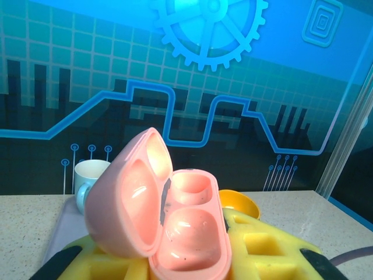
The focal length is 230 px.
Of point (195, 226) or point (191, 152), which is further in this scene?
point (191, 152)

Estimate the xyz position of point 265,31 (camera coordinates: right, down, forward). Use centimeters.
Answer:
(20.4, -27.6, 57.7)

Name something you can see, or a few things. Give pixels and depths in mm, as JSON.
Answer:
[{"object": "salmon-pink charging case", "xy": [187, 234], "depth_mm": 68}]

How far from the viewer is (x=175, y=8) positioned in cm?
48.7

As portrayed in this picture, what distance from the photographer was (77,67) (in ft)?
1.522

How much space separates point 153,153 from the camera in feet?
0.304

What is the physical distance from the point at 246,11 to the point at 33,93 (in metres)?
0.509

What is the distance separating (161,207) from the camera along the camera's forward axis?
73 mm

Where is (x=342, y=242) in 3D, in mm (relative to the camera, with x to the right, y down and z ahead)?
(410, 270, 590)

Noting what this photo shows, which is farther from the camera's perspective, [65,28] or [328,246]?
[328,246]

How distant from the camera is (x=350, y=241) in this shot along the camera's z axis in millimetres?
600

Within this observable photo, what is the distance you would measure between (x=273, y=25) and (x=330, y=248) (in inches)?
22.77

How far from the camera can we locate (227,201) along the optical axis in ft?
1.821

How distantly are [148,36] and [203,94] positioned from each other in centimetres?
18.9

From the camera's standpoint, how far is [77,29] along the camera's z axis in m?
0.441

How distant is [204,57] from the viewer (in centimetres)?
54.8

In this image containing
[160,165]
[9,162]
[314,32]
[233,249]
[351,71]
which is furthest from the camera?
[351,71]

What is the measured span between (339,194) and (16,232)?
0.979m
